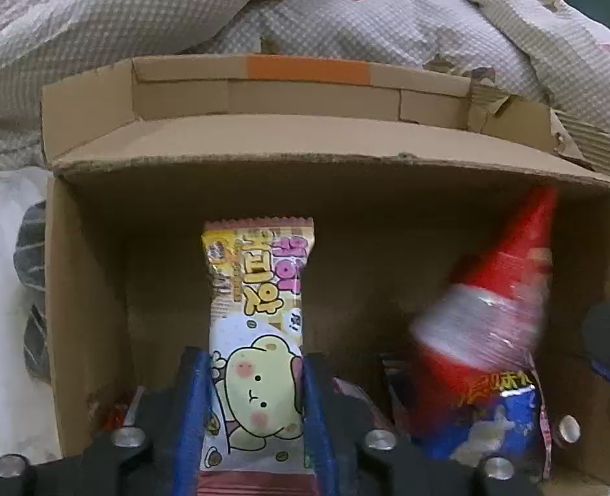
Operator: Estimate how far from the lens the open cardboard box at (94, 313) is.
Robot: 14.5 cm
Operator: For this image, determine the depth of the blue packet at (477, 430).
Robot: 18.4 cm
Operator: Let me know the depth of the pale packet at (256, 339).
Robot: 11.4 cm
